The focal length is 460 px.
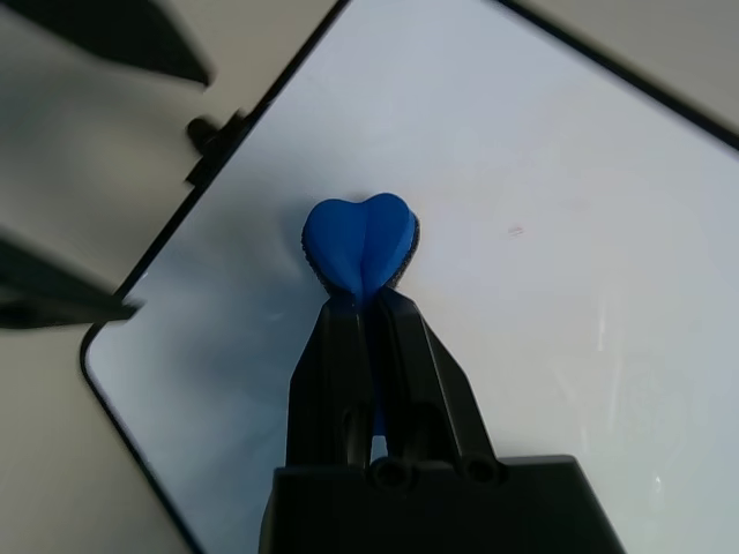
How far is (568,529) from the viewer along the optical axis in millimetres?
62

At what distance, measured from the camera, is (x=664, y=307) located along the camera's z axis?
0.17 m

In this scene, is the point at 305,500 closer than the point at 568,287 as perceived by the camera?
Yes

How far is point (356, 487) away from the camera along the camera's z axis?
65mm

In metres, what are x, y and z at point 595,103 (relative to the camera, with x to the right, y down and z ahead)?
(0.093, -0.069, 0.180)

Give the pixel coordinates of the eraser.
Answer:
[360,245]

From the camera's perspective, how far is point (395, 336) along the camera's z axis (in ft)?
0.33

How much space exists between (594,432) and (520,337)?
0.137 ft

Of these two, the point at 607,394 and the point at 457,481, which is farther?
the point at 607,394

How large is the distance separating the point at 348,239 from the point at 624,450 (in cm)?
12.3

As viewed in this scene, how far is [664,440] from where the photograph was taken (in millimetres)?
158

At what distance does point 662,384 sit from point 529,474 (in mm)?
122

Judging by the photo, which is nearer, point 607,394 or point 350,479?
point 350,479

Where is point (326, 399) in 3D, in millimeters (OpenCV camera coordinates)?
(-7, 22, 80)

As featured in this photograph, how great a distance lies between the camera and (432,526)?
0.06 m

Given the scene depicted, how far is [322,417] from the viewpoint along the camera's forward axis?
0.255ft

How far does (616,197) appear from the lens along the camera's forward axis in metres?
0.17

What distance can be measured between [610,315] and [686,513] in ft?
0.23
